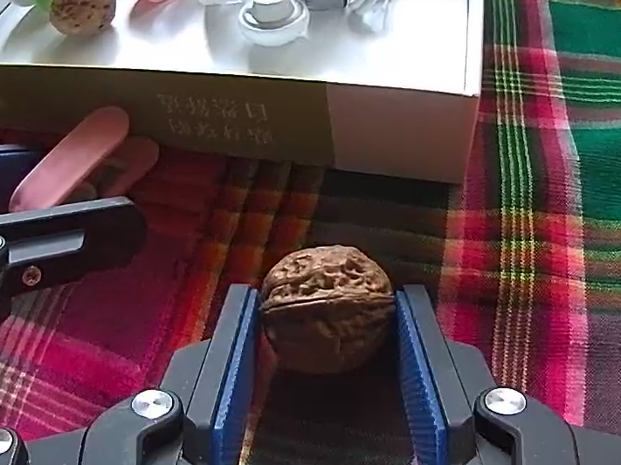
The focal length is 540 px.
<question>width of the brown walnut near [326, 322] (metres)?</question>
<answer>0.03</answer>
<question>How far from the camera would you say the brown walnut near [326, 322] is (metres)?</question>
<answer>0.11</answer>
